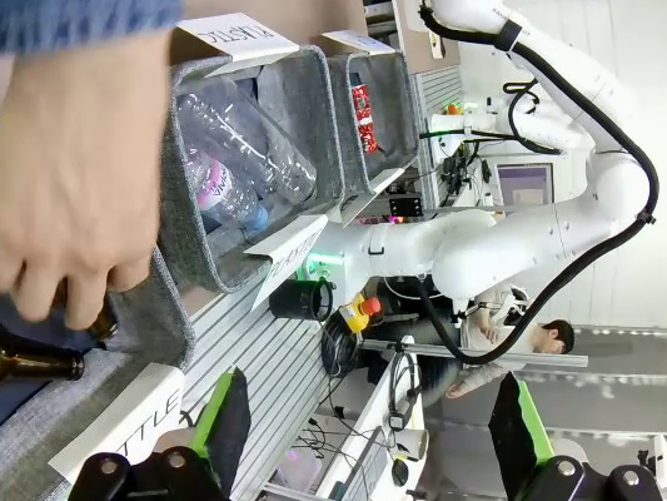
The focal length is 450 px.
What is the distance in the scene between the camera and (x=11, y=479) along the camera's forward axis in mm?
244

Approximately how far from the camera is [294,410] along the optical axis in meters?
0.95

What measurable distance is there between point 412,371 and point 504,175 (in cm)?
173.8

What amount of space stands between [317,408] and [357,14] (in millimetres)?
912

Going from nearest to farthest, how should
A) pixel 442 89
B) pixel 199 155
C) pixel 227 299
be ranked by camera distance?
pixel 199 155 → pixel 227 299 → pixel 442 89

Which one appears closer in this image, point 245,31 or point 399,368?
point 245,31

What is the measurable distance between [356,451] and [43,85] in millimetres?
1004

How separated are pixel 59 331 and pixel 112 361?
0.182ft

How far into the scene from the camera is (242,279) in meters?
0.45

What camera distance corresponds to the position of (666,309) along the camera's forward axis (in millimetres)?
3093

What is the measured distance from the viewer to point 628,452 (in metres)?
2.64

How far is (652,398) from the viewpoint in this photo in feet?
9.54

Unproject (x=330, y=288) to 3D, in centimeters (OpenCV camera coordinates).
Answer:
(-0.5, 7.7, 91.9)

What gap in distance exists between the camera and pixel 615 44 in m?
2.49

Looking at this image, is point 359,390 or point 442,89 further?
point 442,89

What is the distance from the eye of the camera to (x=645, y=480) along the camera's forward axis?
0.274 feet

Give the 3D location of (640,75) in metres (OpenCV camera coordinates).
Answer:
(2.123, -1.254, 2.494)
